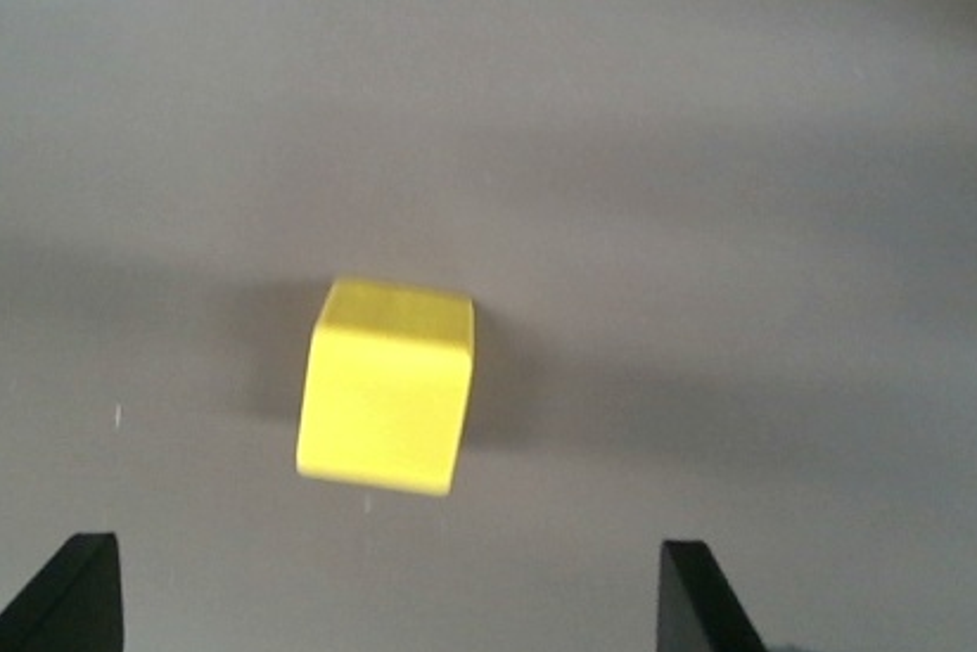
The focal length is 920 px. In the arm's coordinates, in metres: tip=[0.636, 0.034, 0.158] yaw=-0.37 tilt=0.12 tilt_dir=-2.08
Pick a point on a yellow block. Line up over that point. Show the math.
Yellow block: pixel (387, 385)
Going straight down, the gripper lands at: (427, 319)
Gap right in the image ≈ -0.012 m
Gap up in the image ≈ -0.015 m
Image right, in the arm's axes = (cos(yaw), sin(yaw)) = (cos(-0.37), sin(-0.37)) = (0.932, -0.362)
Image up, in the arm's axes = (-sin(yaw), cos(yaw)) = (0.362, 0.932)
Move = gap right × image right + gap up × image up = -0.012 × (0.932, -0.362) + (-0.015) × (0.362, 0.932) = (-0.017, -0.010) m
New position = tip + move = (0.636, 0.034) + (-0.017, -0.010) = (0.619, 0.024) m
Distance to move = √((-0.017)² + (-0.010)²) = 0.01972 m
Lined up before moving (within 0.02 m)? 0.01972 < 0.02, so yes
